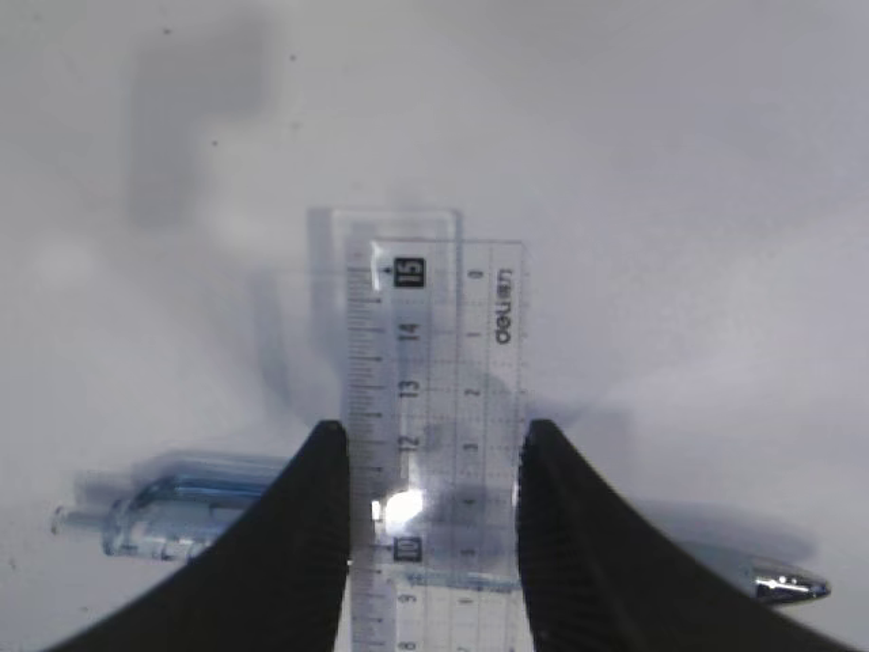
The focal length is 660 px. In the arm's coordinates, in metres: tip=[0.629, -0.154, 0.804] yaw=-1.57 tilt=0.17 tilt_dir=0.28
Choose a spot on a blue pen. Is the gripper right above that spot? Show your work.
Blue pen: at (178, 508)
Where the gripper would land: (431, 427)
Offset right in the image ~ -0.052 m
Offset up in the image ~ -0.020 m
Image right, in the arm's axes = (cos(yaw), sin(yaw)) = (cos(-1.57), sin(-1.57)) = (0.001, -1.000)
Image up, in the arm's axes = (-sin(yaw), cos(yaw)) = (1.000, 0.001)
Move = offset right * image right + offset up * image up = -0.052 * (0.001, -1.000) + (-0.020) * (1.000, 0.001) = (-0.020, 0.052) m
Goal = tip + move = (0.629, -0.154) + (-0.020, 0.052) = (0.609, -0.102) m
Length of the move = sqrt((-0.020)**2 + 0.052**2) = 0.056 m
Lined up (within 0.02 m)? 0.056 >= 0.02, so no
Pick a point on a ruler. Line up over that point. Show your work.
Ruler: at (435, 408)
Where the gripper would land: (431, 427)
Offset right in the image ~ 0.000 m
Offset up in the image ~ 0.004 m
Image right, in the arm's axes = (cos(yaw), sin(yaw)) = (cos(-1.57), sin(-1.57)) = (0.001, -1.000)
Image up, in the arm's axes = (-sin(yaw), cos(yaw)) = (1.000, 0.001)
Move = offset right * image right + offset up * image up = 0.000 * (0.001, -1.000) + 0.004 * (1.000, 0.001) = (0.004, 0.000) m
Goal = tip + move = (0.629, -0.154) + (0.004, 0.000) = (0.633, -0.154) m
Length of the move = sqrt(0.004**2 + 0.000**2) = 0.004 m
Lined up before moving (within 0.02 m)? 0.004 < 0.02, so yes
